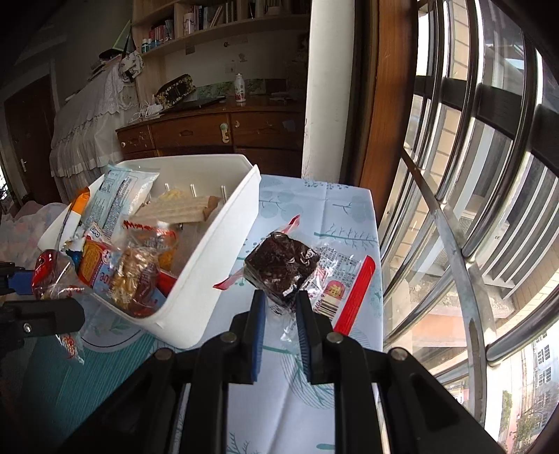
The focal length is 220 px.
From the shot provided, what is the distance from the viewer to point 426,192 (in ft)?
0.89

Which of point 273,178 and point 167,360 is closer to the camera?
point 167,360

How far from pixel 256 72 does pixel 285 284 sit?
1.37 metres

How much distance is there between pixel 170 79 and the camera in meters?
1.07

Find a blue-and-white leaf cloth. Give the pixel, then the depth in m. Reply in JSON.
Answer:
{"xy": [325, 213], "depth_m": 0.312}

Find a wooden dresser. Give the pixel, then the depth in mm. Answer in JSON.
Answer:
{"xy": [210, 133], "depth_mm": 815}

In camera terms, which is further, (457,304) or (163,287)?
(457,304)

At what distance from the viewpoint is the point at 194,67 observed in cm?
99.8

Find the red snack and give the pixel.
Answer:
[49,272]

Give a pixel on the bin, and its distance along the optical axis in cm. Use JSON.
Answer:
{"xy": [217, 265], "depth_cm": 19.5}

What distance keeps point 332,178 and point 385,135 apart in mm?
236

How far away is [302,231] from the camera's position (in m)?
0.28

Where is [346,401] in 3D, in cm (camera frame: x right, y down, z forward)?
(1.7, 4.1, 4.1)

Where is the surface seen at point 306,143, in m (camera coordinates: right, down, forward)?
(0.071, -0.258, 0.520)

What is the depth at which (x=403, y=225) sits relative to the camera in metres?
0.41

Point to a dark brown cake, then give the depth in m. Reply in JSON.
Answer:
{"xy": [283, 265], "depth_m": 0.109}

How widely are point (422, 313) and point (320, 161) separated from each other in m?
0.47

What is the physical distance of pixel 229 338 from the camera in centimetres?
6.5

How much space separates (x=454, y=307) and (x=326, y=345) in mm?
1195

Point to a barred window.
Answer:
(472, 175)

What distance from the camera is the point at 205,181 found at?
29.9 cm

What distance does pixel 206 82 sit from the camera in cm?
107.6

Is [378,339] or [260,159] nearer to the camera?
[378,339]
